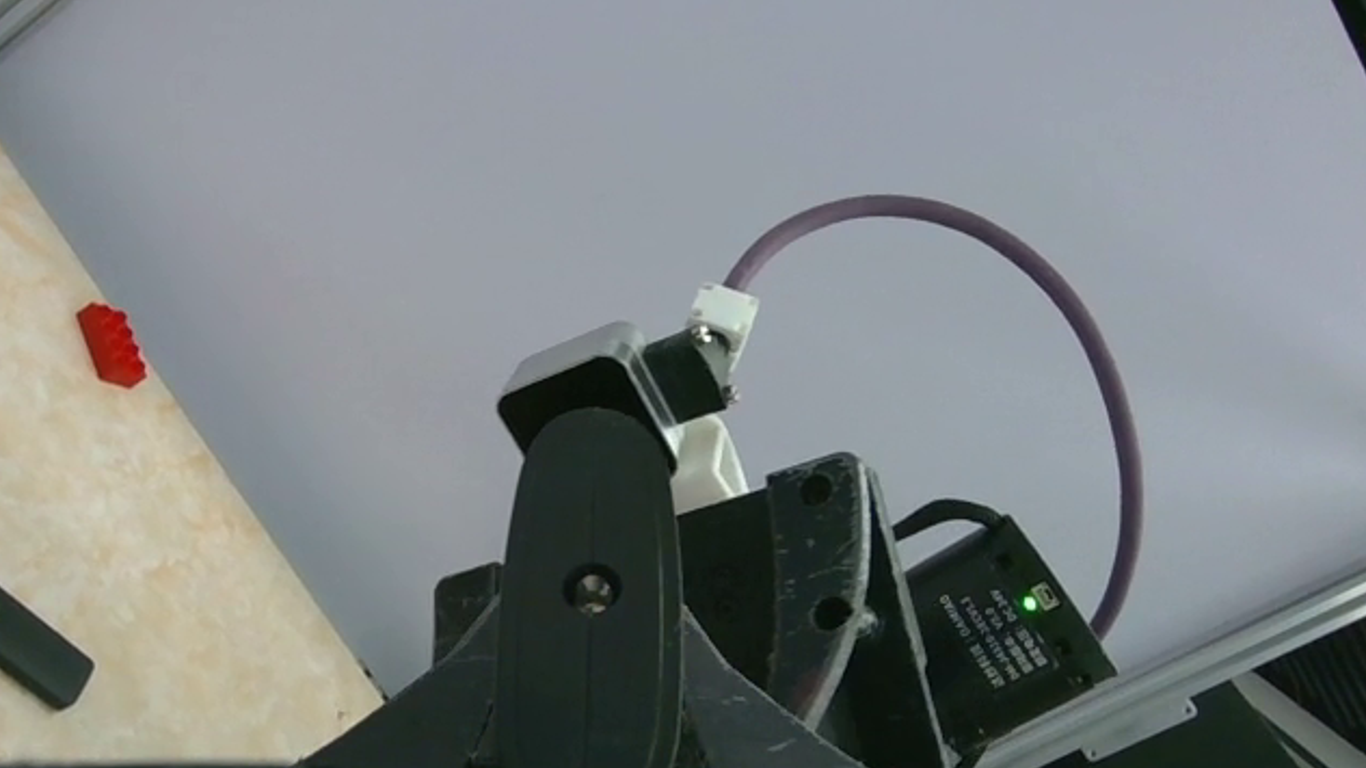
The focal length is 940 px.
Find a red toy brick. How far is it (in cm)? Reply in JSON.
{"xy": [117, 360], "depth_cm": 72.9}
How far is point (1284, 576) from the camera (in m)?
0.799
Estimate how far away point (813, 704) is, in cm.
17.3
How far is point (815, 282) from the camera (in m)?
0.785
